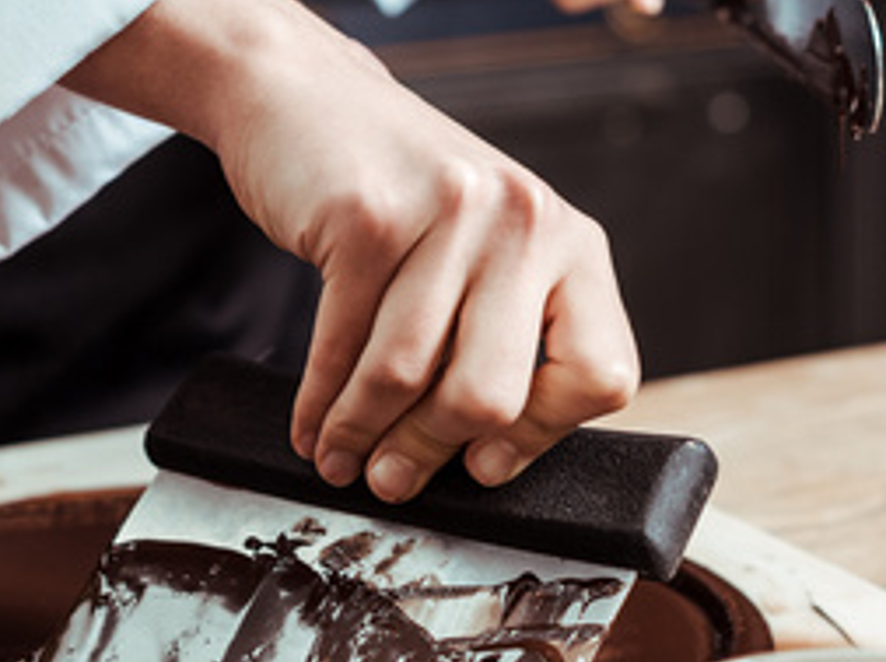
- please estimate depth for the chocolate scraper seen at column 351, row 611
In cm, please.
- approx. 92.8 centimetres
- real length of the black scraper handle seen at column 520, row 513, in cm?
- approx. 13.9 centimetres
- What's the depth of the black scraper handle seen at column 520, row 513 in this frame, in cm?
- approx. 91.2 centimetres
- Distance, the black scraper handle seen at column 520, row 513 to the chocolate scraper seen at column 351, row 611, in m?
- approx. 0.051 metres
